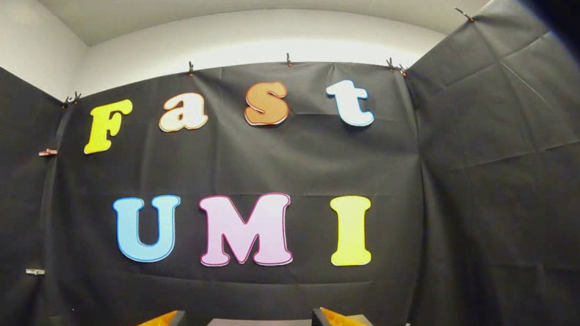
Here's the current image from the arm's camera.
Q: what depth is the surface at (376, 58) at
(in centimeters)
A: About 129.0 centimeters.
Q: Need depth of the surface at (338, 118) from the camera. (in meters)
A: About 1.103 meters.
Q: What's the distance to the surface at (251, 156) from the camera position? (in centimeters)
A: About 102.6 centimeters.
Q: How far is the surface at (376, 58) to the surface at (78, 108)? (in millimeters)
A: About 1733 millimeters.
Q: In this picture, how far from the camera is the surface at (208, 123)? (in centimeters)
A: About 108.6 centimeters.
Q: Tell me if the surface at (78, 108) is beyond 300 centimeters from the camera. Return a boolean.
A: False
